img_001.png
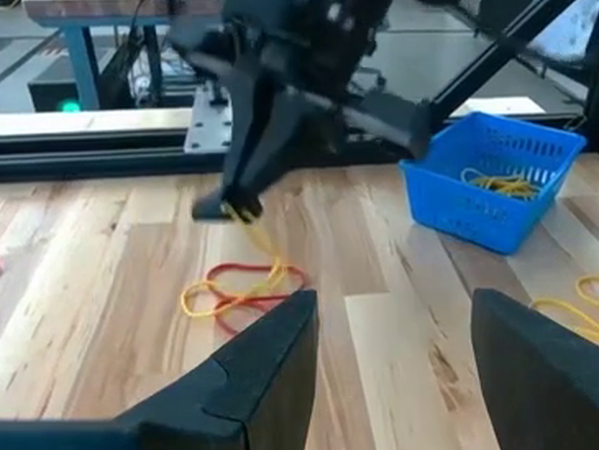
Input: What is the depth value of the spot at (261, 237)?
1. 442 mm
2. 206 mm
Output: 1
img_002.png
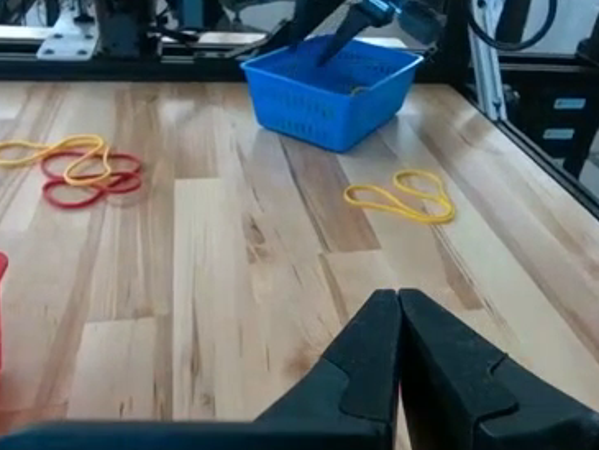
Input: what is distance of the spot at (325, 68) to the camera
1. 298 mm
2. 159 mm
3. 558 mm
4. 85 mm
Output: 3
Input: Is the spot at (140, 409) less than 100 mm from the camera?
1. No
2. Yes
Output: 1
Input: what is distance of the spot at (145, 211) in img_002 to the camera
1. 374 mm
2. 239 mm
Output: 1
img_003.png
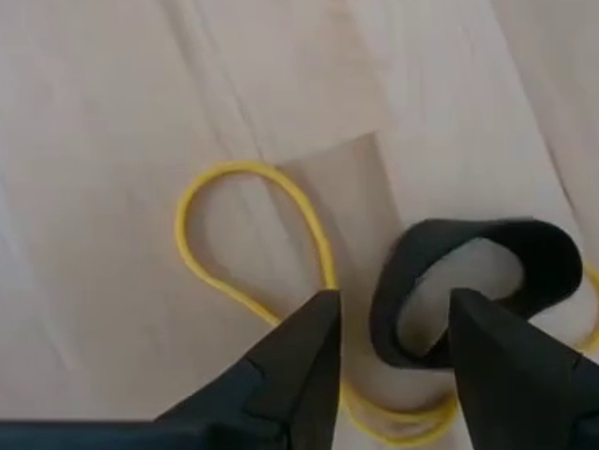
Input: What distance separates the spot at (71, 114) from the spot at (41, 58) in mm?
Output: 13 mm
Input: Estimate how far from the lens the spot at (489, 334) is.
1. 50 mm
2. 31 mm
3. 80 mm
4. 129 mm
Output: 3
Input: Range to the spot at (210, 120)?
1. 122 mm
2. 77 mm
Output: 1
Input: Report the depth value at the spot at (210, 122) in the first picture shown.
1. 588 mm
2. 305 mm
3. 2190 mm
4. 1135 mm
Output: 1
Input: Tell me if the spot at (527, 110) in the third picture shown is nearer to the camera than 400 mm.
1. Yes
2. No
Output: 1
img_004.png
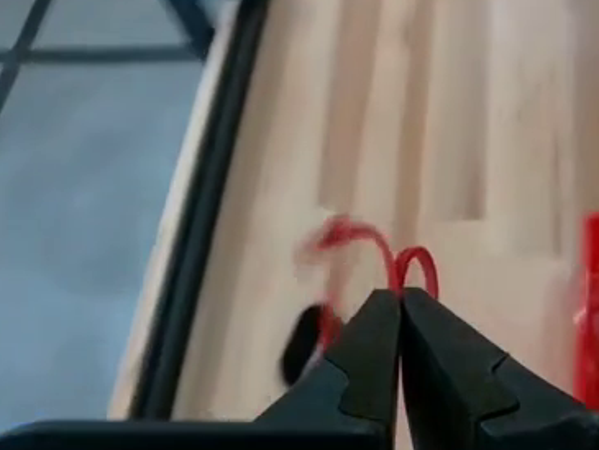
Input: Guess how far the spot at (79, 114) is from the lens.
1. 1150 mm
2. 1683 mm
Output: 2
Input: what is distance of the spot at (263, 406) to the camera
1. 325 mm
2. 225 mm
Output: 1
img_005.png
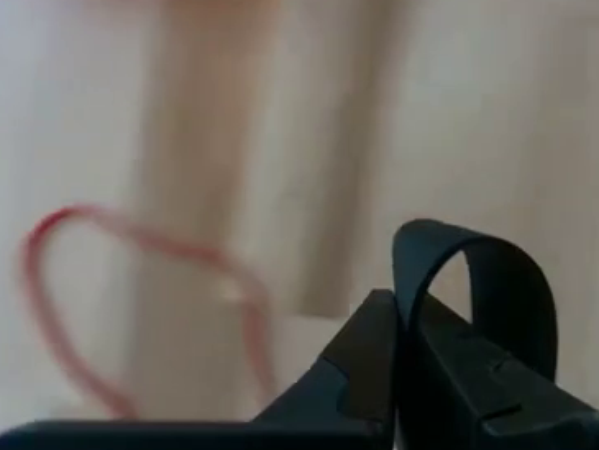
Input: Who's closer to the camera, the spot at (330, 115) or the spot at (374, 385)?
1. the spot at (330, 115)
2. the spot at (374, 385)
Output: 2
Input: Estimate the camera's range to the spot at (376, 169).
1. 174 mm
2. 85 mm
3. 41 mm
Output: 1
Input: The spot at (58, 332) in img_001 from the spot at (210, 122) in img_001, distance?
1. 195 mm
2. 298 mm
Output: 2
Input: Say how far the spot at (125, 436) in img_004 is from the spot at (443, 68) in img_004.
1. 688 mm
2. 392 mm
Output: 2
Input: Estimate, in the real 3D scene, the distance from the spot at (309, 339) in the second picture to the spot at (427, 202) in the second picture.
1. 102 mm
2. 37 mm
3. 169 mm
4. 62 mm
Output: 3
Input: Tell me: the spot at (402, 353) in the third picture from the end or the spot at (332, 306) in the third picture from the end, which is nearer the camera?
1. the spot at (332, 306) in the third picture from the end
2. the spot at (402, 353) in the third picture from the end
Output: 1
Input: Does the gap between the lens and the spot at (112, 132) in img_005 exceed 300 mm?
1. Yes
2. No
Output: 2
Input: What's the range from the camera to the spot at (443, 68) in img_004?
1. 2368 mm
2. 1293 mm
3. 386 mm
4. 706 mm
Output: 3
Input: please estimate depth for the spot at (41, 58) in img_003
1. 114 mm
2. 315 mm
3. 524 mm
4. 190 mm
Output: 1
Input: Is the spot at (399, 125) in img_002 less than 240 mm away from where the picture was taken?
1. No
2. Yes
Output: 1
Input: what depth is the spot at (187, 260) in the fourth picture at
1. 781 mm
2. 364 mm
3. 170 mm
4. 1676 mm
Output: 2
